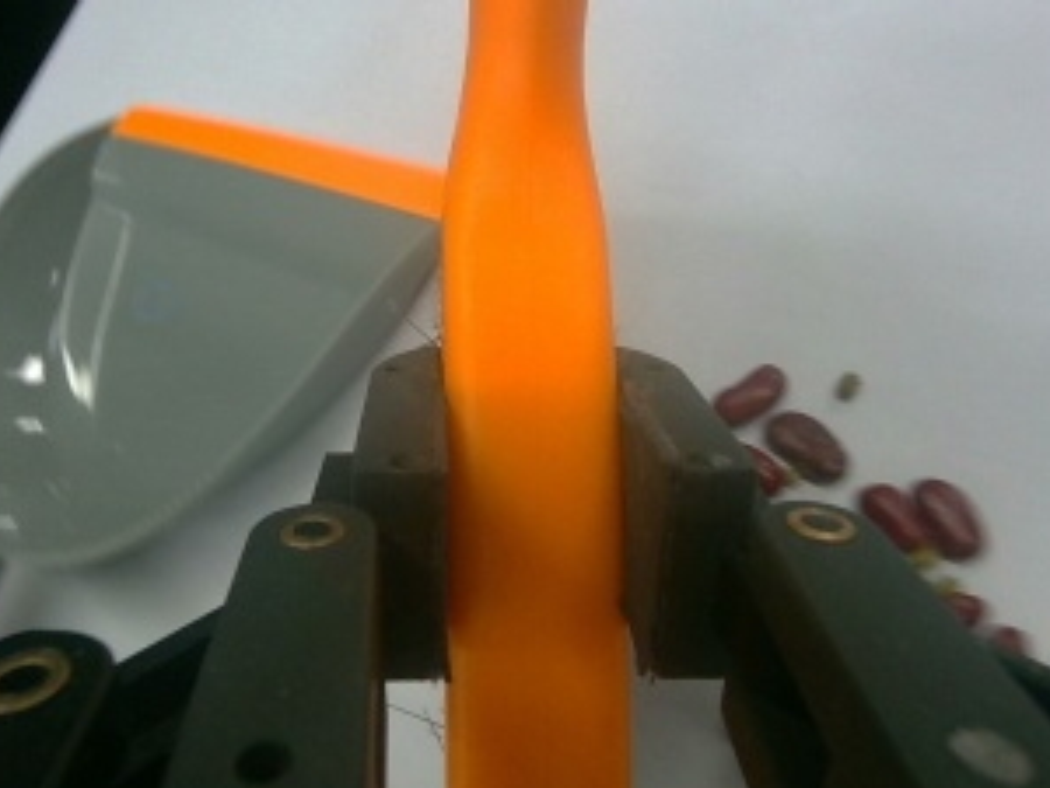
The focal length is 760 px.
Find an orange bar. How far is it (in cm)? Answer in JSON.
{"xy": [530, 436], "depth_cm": 7.8}
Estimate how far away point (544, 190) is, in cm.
7.9
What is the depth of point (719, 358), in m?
0.16
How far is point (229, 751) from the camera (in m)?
0.05
